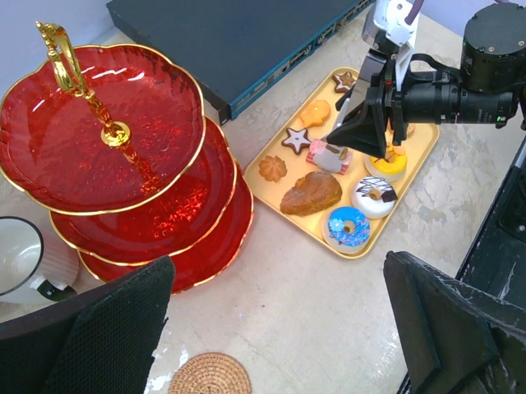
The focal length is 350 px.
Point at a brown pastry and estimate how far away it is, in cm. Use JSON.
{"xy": [314, 194], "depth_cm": 52.3}
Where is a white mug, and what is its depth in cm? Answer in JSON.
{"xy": [14, 264], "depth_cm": 45.5}
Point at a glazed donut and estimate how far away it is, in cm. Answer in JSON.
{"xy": [345, 226], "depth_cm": 50.8}
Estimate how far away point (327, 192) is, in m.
0.53
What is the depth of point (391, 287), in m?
0.14
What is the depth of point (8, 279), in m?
0.45
